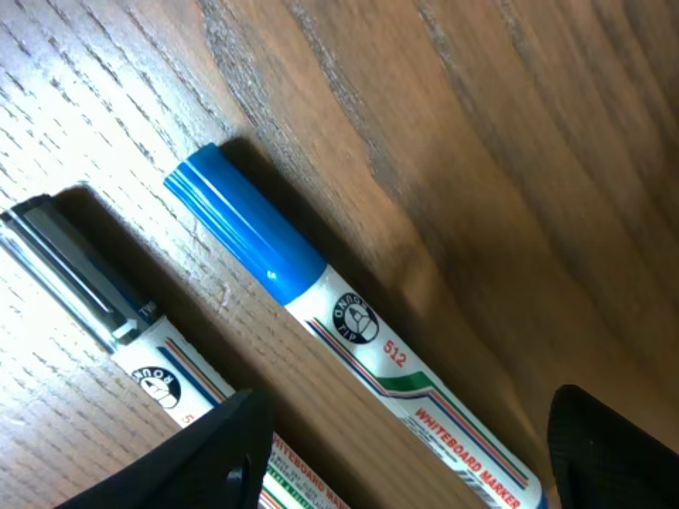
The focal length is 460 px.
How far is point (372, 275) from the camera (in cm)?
12.1
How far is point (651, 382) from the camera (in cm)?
13.8
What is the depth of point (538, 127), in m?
0.110
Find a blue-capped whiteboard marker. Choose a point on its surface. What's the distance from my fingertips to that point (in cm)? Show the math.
Where the fingertips would meet: at (405, 421), depth ≈ 9.5 cm
Blue-capped whiteboard marker: at (207, 183), depth ≈ 9.8 cm
Ahead = object depth − fingertip depth = 9.8 − 9.5 = 0.3 cm
Right of the fingertips ≈ -4.3 cm
Down from the fingertips ≈ -5.0 cm
Total distance = √(ahead² + right² + down²) = √(0.3² + (-4.3)² + (-5.0)²) = 6.6 cm
